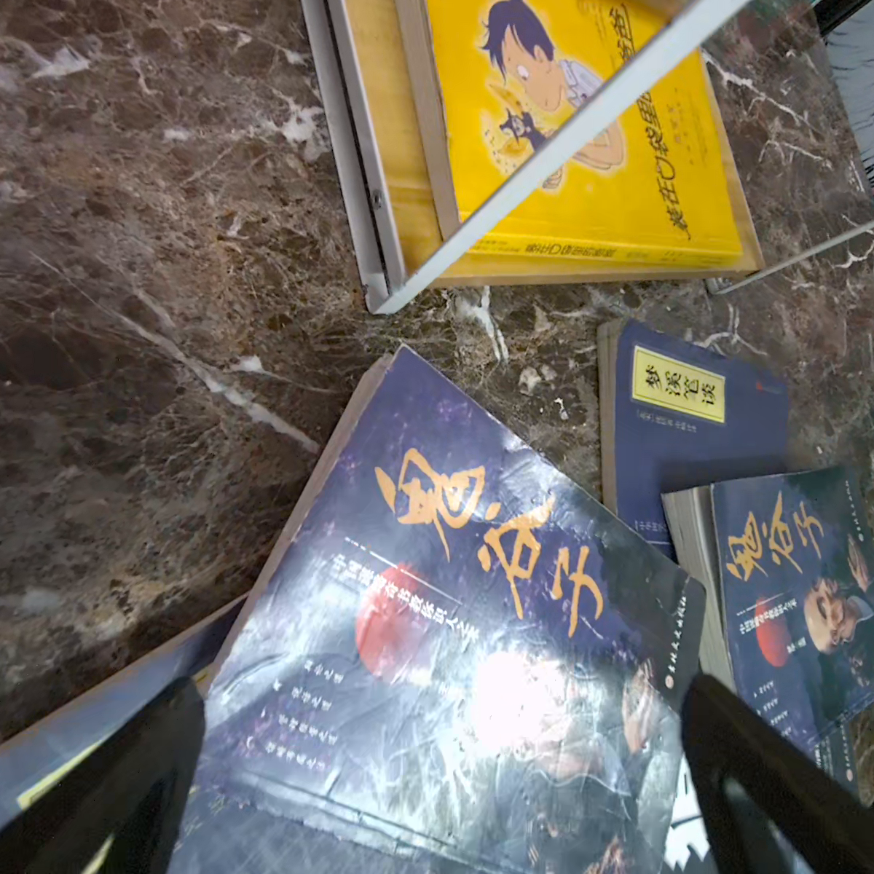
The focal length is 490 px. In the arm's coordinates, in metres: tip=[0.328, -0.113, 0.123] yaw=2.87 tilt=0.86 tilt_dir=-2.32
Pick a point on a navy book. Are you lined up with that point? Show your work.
Navy book: at (450, 684)
Spot straight below the gripper: (314, 647)
Offset right in the image ≈ 0.055 m
Offset up in the image ≈ -0.017 m
Image right, in the arm's axes = (cos(yaw), sin(yaw)) = (cos(2.87), sin(2.87)) = (-0.963, 0.268)
Image up, in the arm's axes = (-sin(yaw), cos(yaw)) = (-0.268, -0.963)
Move = offset right * image right + offset up * image up = 0.055 * (-0.963, 0.268) + (-0.017) * (-0.268, -0.963) = (-0.048, 0.031) m
Target = tip + move = (0.328, -0.113) + (-0.048, 0.031) = (0.280, -0.082) m
Length of the move = sqrt((-0.048)^2 + 0.031^2) = 0.057 m
Lined up (within 0.02 m)? 0.057 >= 0.02, so no
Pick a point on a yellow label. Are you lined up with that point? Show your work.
Yellow label: at (679, 387)
Spot straight below the gripper: (314, 647)
Offset right in the image ≈ 0.230 m
Offset up in the image ≈ 0.127 m
Image right, in the arm's axes = (cos(yaw), sin(yaw)) = (cos(2.87), sin(2.87)) = (-0.963, 0.268)
Image up, in the arm's axes = (-sin(yaw), cos(yaw)) = (-0.268, -0.963)
Move = offset right * image right + offset up * image up = 0.230 * (-0.963, 0.268) + 0.127 * (-0.268, -0.963) = (-0.256, -0.061) m
Target = tip + move = (0.328, -0.113) + (-0.256, -0.061) = (0.072, -0.174) m
Length of the move = sqrt((-0.256)^2 + (-0.061)^2) = 0.263 m
Lined up (within 0.02 m)? 0.263 >= 0.02, so no
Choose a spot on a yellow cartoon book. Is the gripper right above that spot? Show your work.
Yellow cartoon book: at (508, 62)
Spot straight below the gripper: (314, 647)
Offset right in the image ≈ 0.066 m
Offset up in the image ≈ 0.234 m
Image right, in the arm's axes = (cos(yaw), sin(yaw)) = (cos(2.87), sin(2.87)) = (-0.963, 0.268)
Image up, in the arm's axes = (-sin(yaw), cos(yaw)) = (-0.268, -0.963)
Move = offset right * image right + offset up * image up = 0.066 * (-0.963, 0.268) + 0.234 * (-0.268, -0.963) = (-0.126, -0.208) m
Target = tip + move = (0.328, -0.113) + (-0.126, -0.208) = (0.202, -0.321) m
Length of the move = sqrt((-0.126)^2 + (-0.208)^2) = 0.243 m
Lined up (within 0.02 m)? 0.243 >= 0.02, so no
